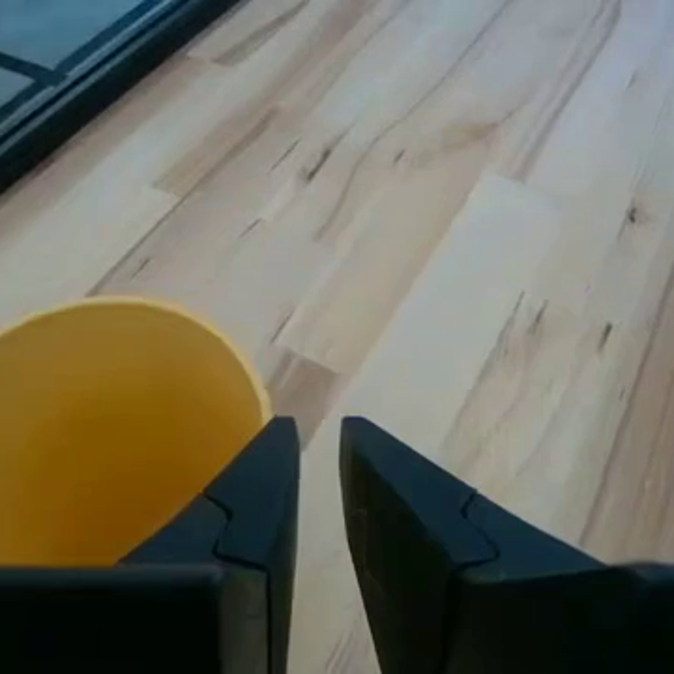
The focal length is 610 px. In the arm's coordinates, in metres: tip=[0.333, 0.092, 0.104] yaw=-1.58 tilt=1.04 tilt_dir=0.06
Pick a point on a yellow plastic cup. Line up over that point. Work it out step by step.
Yellow plastic cup: at (81, 427)
Where the gripper would land: (341, 624)
Error right in the picture ≈ -0.059 m
Error up in the picture ≈ 0.024 m
Picture right, in the arm's axes = (cos(yaw), sin(yaw)) = (cos(-1.58), sin(-1.58)) = (-0.009, -1.000)
Picture up, in the arm's axes = (-sin(yaw), cos(yaw)) = (1.000, -0.009)
Move = error right × picture right + error up × picture up = -0.059 × (-0.009, -1.000) + 0.024 × (1.000, -0.009) = (0.025, 0.059) m
New position = tip + move = (0.333, 0.092) + (0.025, 0.059) = (0.358, 0.151) m
Length of the move = √(0.025² + 0.059²) = 0.064 m
Lined up before the move (within 0.02 m)? 0.064 ≥ 0.02, so no
